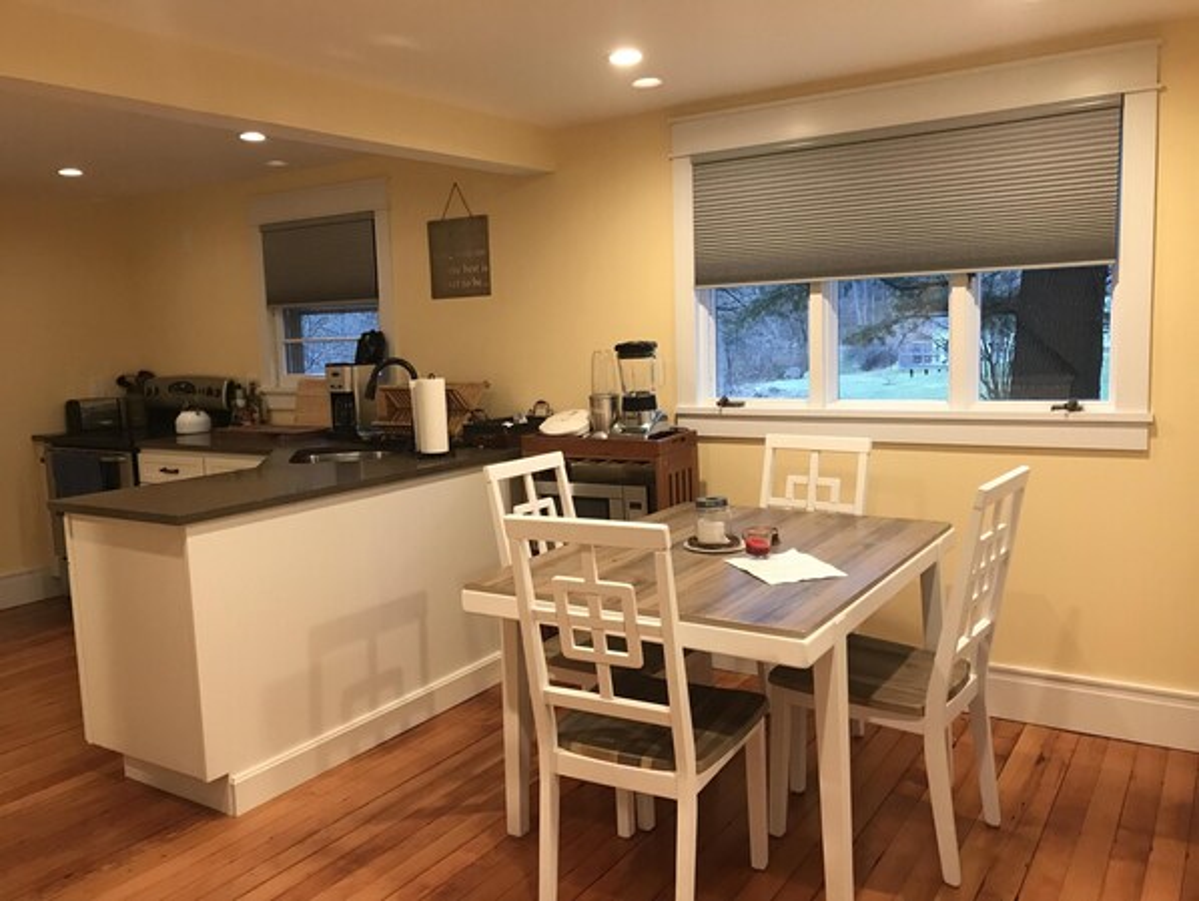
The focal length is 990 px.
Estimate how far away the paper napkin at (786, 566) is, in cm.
248.8
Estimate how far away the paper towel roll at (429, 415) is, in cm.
368.8
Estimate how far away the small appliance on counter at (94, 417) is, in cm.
542.2
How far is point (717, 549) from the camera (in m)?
2.72
